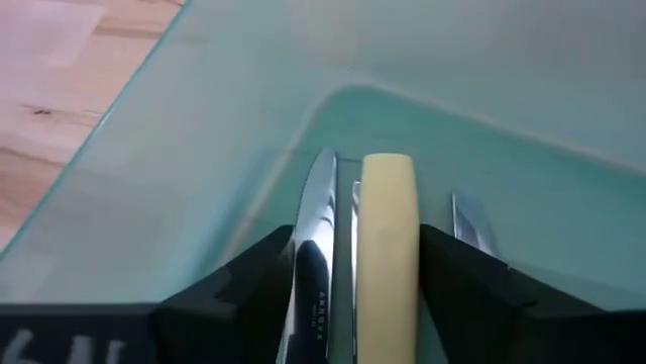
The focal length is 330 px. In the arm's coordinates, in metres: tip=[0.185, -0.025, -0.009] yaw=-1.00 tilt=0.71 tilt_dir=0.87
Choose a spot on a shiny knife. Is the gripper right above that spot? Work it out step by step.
Shiny knife: at (315, 243)
Going straight down, the gripper lands at: (358, 239)
Offset right in the picture ≈ -0.013 m
Offset up in the picture ≈ -0.002 m
Picture right, in the arm's axes = (cos(yaw), sin(yaw)) = (cos(-1.00), sin(-1.00)) = (0.540, -0.841)
Picture up, in the arm's axes = (-sin(yaw), cos(yaw)) = (0.841, 0.540)
Move = offset right * picture right + offset up * picture up = -0.013 * (0.540, -0.841) + (-0.002) * (0.841, 0.540) = (-0.009, 0.010) m
Target = tip + move = (0.185, -0.025) + (-0.009, 0.010) = (0.176, -0.015) m
Distance to move = sqrt((-0.009)^2 + 0.010^2) = 0.013 m
Lined up (within 0.02 m)? 0.013 < 0.02, so yes
